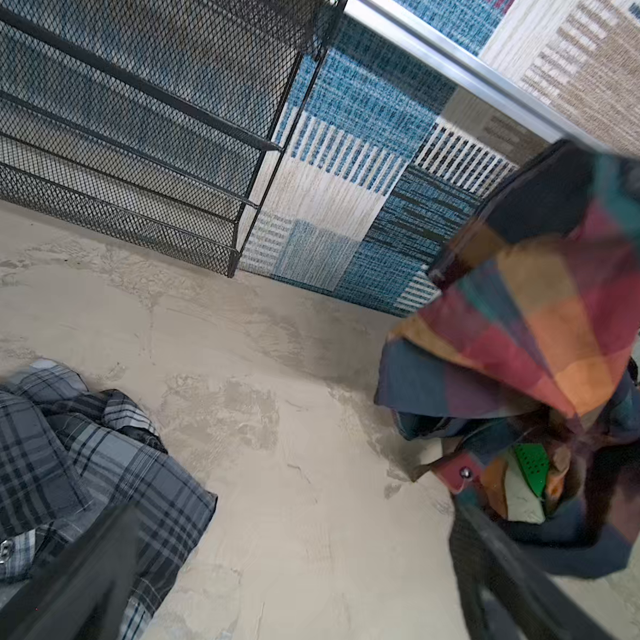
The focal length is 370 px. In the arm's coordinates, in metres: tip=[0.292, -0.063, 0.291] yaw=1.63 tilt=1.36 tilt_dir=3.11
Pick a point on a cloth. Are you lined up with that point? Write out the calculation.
Cloth: at (38, 452)
Where the gripper would land if lowered vertically: below the picture
Gap right in the picture ≈ -0.111 m
Gap up in the picture ≈ 0.113 m
Picture right, in the arm's axes = (cos(yaw), sin(yaw)) = (cos(1.63), sin(1.63)) = (-0.059, 0.998)
Picture up, in the arm's axes = (-sin(yaw), cos(yaw)) = (-0.998, -0.059)
Move = gap right × picture right + gap up × picture up = -0.111 × (-0.059, 0.998) + 0.113 × (-0.998, -0.059) = (-0.106, -0.117) m
New position = tip + move = (0.292, -0.063) + (-0.106, -0.117) = (0.186, -0.180) m
Distance to move = √((-0.106)² + (-0.117)²) = 0.158 m
Lined up (within 0.02 m)? 0.158 ≥ 0.02, so no
